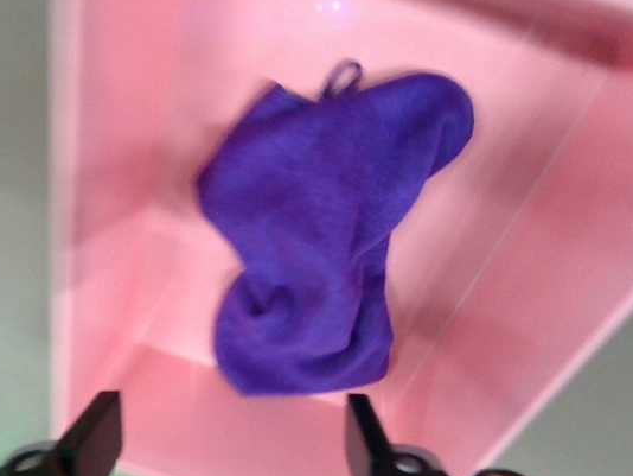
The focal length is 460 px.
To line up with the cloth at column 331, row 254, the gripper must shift right.
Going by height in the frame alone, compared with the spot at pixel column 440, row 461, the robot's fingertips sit higher.
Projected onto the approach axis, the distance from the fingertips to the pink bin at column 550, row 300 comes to 6.5 cm.
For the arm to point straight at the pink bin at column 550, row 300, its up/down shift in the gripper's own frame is 2.3 cm up.
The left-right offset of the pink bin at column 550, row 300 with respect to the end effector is 15.2 cm right.
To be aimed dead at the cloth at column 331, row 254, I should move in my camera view up.
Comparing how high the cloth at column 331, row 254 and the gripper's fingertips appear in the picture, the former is higher.
